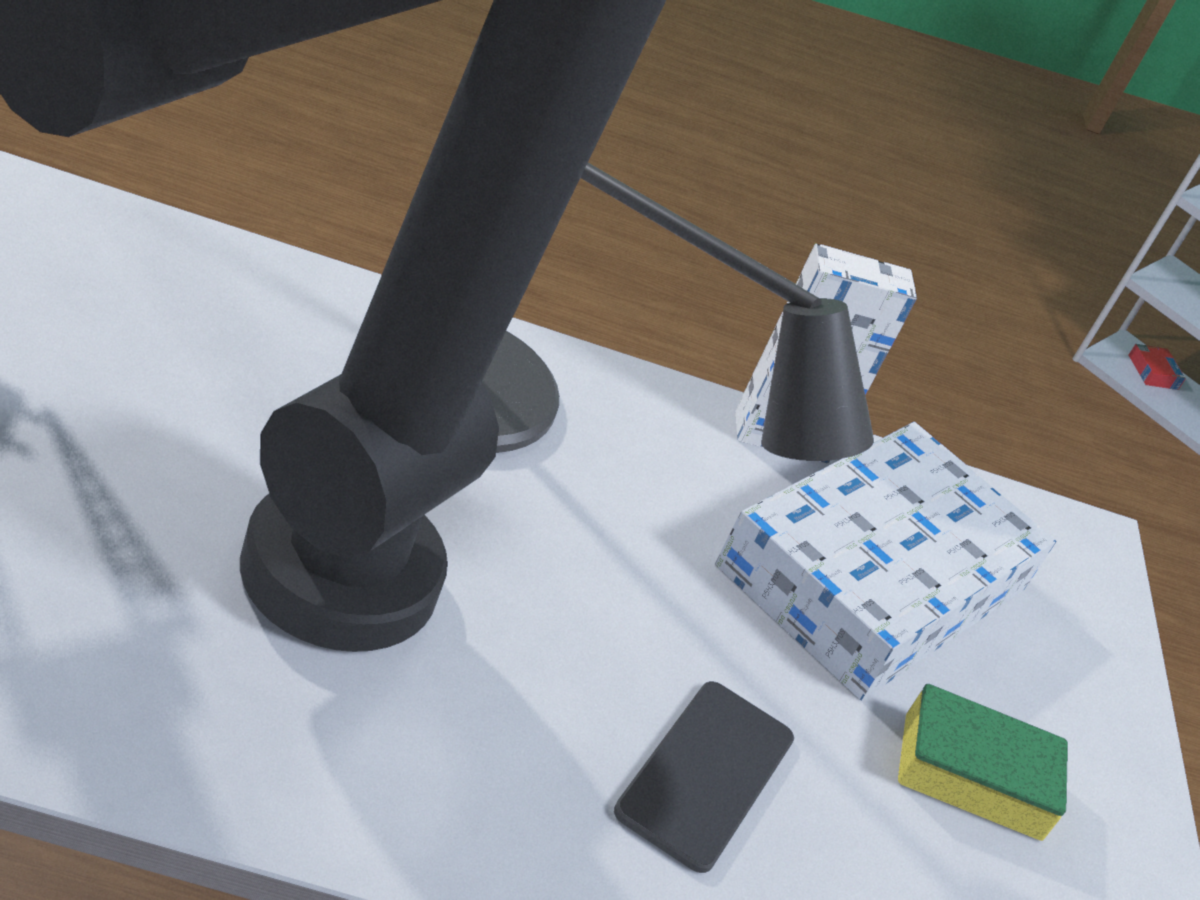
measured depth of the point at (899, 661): 1.27 m
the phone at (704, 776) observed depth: 1.16 m
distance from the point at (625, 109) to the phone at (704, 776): 2.42 m
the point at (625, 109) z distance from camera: 3.42 m
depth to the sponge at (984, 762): 1.21 m
